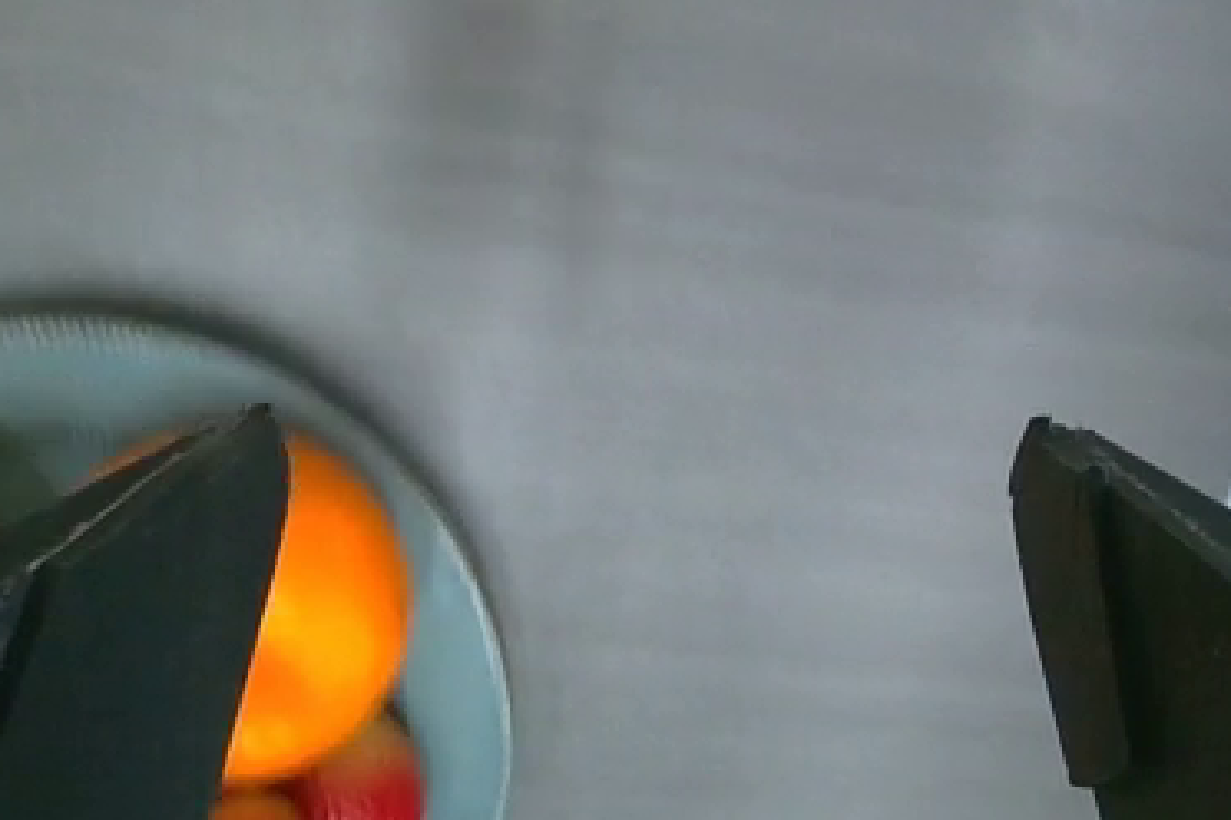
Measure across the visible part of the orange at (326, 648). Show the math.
Real size: about 6.4 cm
Edge pixels: (302, 770), (360, 481)
Apparent size = sqrt((360 - 302)^2 + (770 - 481)^2) = 295 px
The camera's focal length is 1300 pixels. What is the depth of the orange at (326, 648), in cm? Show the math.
Distance from the camera = focal length * real size / apparent size = 1300 * 6.4 / 295 = 28.2 cm
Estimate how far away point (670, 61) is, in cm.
32.6
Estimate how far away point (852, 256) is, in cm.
34.4
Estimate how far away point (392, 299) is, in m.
0.325
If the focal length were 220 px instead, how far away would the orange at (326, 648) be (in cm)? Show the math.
Distance from the camera = focal length * real size / apparent size = 220 * 6.4 / 295 = 4.8 cm
